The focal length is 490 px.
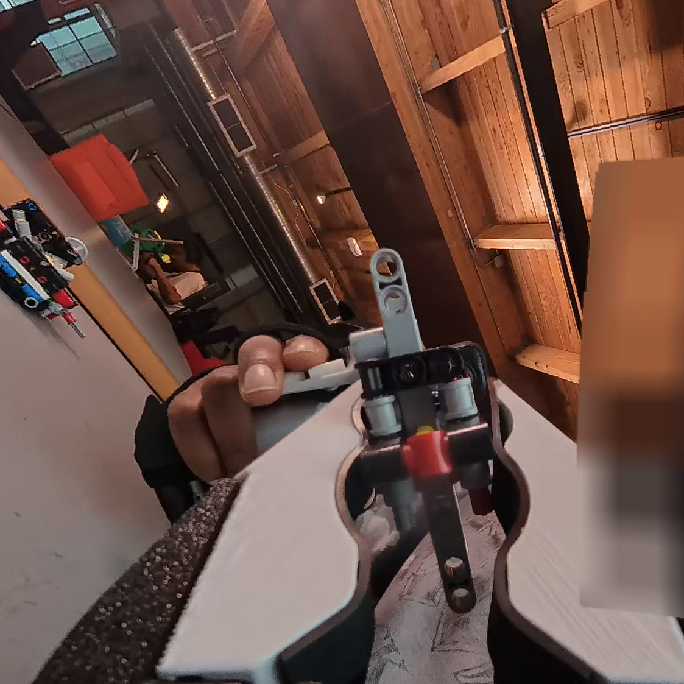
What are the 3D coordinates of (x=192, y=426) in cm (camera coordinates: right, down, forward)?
(-7.3, 4.8, 27.0)

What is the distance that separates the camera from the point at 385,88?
4.137m

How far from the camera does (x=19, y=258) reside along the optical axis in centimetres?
42.6

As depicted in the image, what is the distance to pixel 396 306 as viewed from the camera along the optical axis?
0.128m

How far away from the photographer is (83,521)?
0.252 metres

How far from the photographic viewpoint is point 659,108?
8.806ft

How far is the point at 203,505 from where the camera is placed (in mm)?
91

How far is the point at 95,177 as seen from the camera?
2.710m

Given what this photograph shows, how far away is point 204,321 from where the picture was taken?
13.293ft

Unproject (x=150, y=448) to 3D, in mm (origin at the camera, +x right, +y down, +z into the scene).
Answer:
(-102, 64, 292)

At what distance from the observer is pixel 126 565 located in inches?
9.93

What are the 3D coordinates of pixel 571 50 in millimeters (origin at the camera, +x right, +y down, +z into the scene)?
(1400, -1665, 3049)
